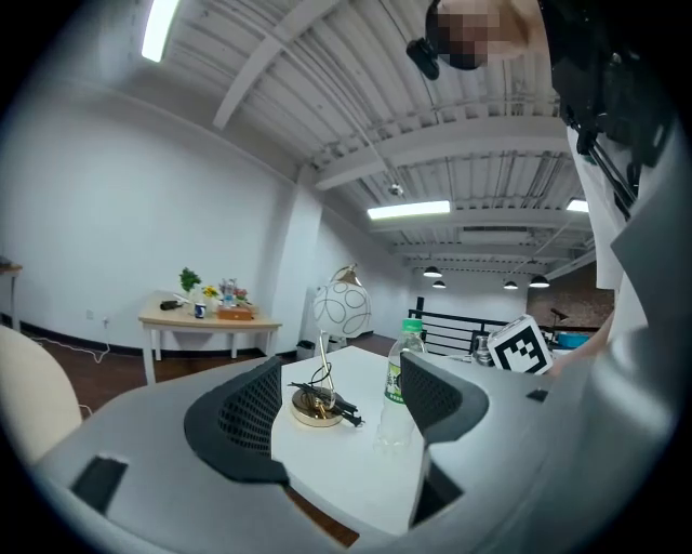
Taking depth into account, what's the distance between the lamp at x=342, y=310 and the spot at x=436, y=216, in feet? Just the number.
13
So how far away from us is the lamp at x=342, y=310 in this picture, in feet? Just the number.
1
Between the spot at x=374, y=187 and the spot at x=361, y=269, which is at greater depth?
spot at x=361, y=269
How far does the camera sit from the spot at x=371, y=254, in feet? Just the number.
16
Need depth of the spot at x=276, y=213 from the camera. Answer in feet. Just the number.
8
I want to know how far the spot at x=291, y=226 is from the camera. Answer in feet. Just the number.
7
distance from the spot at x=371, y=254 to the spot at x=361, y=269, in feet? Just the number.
2
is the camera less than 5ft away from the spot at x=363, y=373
yes
